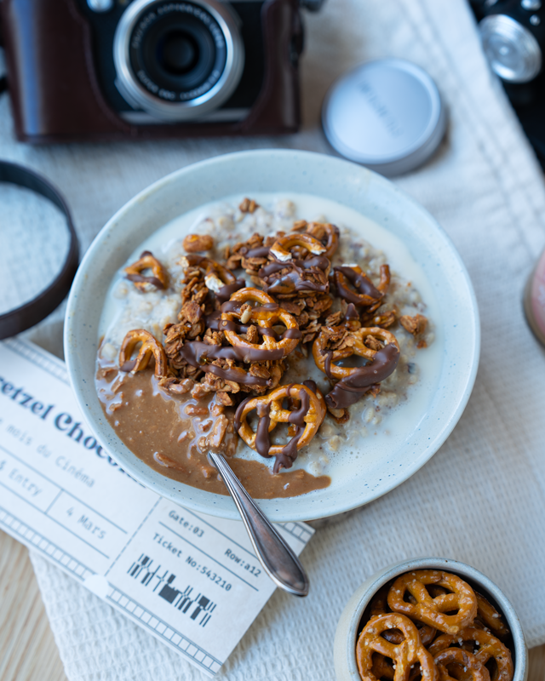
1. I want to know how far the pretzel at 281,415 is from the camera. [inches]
It's roughly 11.3 in from the lens.
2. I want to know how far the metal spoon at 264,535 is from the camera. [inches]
It's roughly 11.1 in from the lens.
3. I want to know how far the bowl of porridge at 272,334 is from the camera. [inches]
It's roughly 11.4 in from the lens.
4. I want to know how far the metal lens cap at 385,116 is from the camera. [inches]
It's roughly 15.1 in from the lens.
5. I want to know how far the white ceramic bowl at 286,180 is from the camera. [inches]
It's roughly 13.3 in from the lens.
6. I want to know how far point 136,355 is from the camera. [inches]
It's roughly 12.3 in from the lens.
